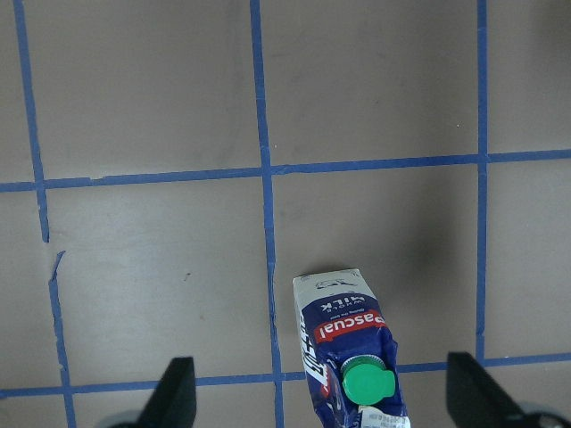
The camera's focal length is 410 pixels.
nearer the camera? the milk located at [343, 343] or point [530, 85] The milk located at [343, 343]
How far is point [530, 85] away from the milk located at [343, 343]? 35.5 cm
what is distance of point [282, 50] to the camera 43.4 cm
does the camera sit more than 20 cm from point [239, 266]
Write 1 for yes and 0 for no. 1
So how far is point [90, 25] from point [466, 55]? 39.4 cm
How far off is point [548, 196] from whoever took this picture? 46.4 cm
Where along the depth axis is point [90, 25], counting from the camera? 42.6 cm
